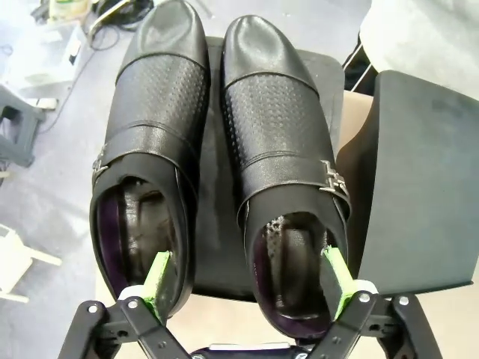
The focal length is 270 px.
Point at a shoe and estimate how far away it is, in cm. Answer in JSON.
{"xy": [290, 194], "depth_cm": 15.6}
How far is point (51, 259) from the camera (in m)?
1.080
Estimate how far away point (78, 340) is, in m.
0.069
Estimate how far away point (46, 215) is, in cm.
118.2
